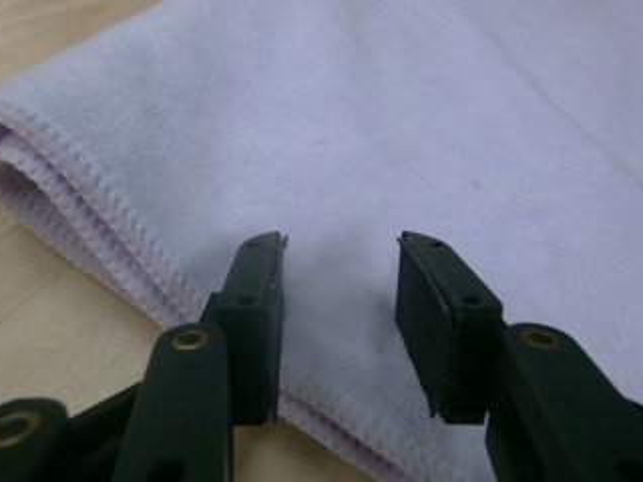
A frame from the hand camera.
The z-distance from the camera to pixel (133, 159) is 4 in.
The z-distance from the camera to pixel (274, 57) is 6 in.
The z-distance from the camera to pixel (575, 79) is 9 in.
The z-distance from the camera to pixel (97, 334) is 4 in.
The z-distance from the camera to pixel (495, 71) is 8 in.
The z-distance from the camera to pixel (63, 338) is 4 in.
